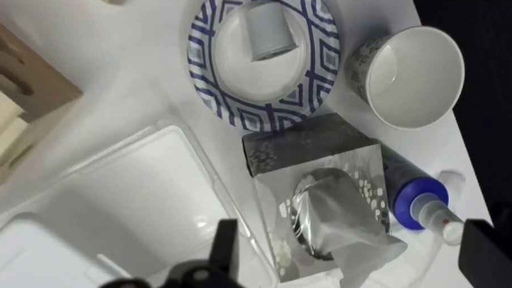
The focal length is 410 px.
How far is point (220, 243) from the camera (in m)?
0.14
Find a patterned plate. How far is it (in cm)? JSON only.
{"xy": [270, 116], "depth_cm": 43.3}
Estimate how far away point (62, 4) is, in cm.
39.1
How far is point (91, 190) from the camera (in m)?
0.46
